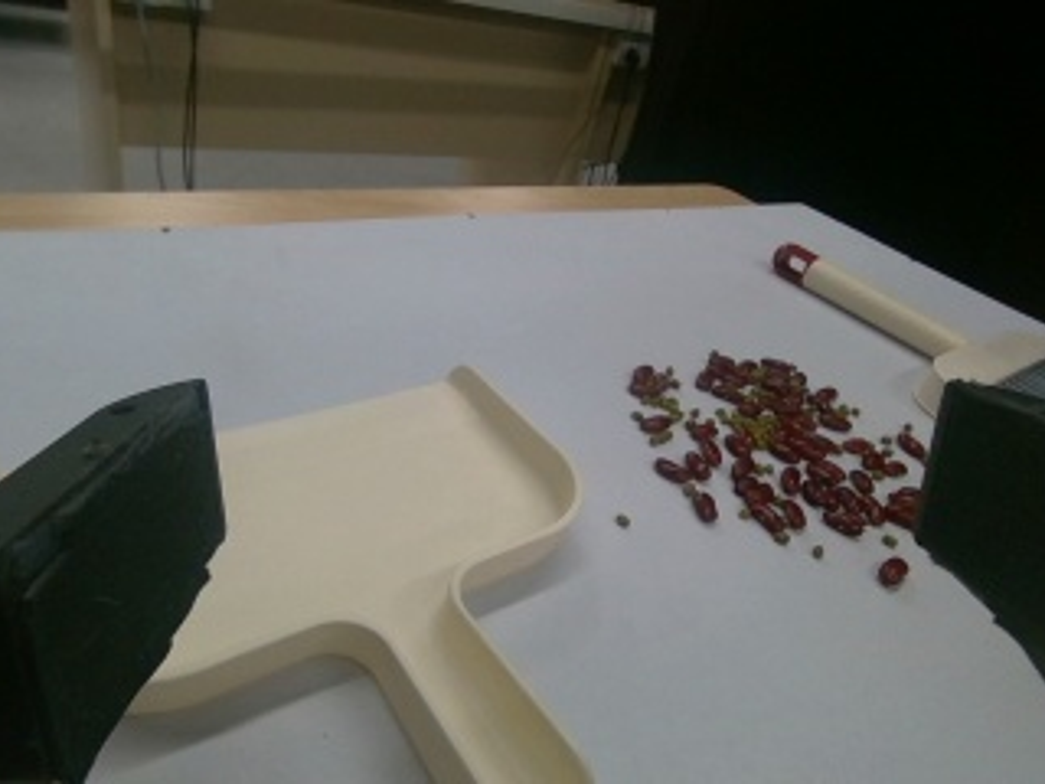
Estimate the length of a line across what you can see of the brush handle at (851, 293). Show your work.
Actual size ≈ 13.6 cm
Edge pixels: (776, 252), (953, 349)
Apparent size = √((953 - 776)² + (349 - 252)²) = 202 px
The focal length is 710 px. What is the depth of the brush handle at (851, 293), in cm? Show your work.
Depth = focal length · actual size / apparent size = 710 · 13.6 / 202 = 47.8 cm
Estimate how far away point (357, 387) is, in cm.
30.4
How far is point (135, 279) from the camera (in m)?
0.337
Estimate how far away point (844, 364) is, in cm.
42.4
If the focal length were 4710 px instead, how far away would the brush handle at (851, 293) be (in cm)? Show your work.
Depth = focal length · actual size / apparent size = 4710 · 13.6 / 202 = 317.1 cm
